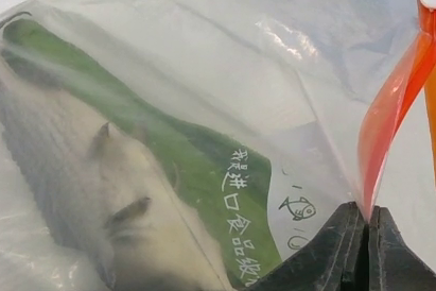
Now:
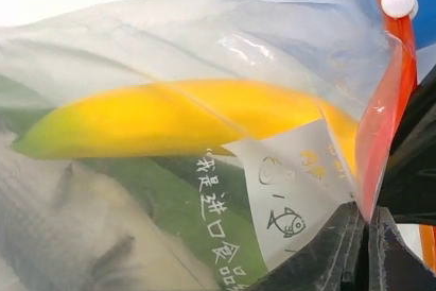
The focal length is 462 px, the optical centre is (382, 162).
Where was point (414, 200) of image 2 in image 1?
moved
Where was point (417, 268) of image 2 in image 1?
on the gripper
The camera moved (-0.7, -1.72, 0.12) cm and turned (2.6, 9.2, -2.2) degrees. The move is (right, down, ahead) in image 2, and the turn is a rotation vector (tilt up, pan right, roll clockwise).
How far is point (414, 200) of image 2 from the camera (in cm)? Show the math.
Match in image 1: it moved, so can't triangulate
Depth ≈ 20.0 cm
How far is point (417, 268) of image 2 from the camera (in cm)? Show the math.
Match in image 1: it moves with the camera, so can't triangulate
Depth ≈ 9.4 cm
